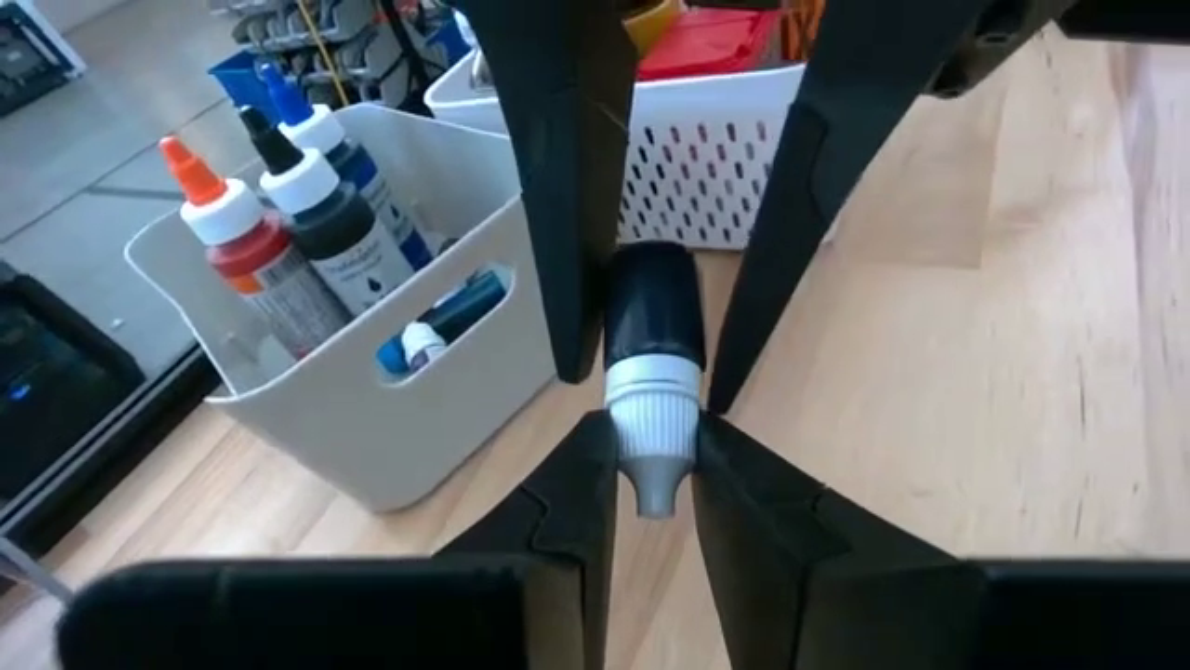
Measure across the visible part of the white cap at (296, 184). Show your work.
Real span: about 2.7 cm
Edges: (271, 200), (330, 165)
Span in the image = sqrt((330 - 271)^2 + (200 - 165)^2) = 69 px
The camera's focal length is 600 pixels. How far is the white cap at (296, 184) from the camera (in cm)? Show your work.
Distance = focal length * real span / span in the image = 600 * 2.7 / 69 = 23.5 cm
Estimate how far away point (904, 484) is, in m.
0.18
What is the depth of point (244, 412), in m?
0.17
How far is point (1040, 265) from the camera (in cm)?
22.0
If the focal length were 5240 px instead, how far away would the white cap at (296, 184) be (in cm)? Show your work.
Distance = focal length * real span / span in the image = 5240 * 2.7 / 69 = 205.0 cm
